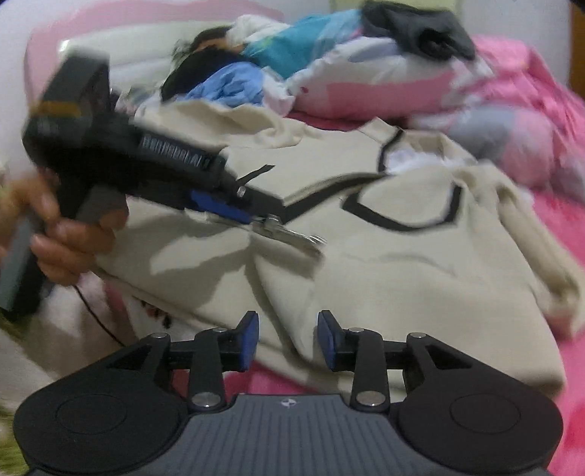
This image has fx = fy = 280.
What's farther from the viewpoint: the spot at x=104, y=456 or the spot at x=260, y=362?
The spot at x=260, y=362
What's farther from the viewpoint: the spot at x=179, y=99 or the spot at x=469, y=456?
The spot at x=179, y=99
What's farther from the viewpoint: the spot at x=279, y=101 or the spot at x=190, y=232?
The spot at x=279, y=101
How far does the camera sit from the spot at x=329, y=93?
0.596 m
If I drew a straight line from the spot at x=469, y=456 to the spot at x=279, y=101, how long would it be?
0.731 m
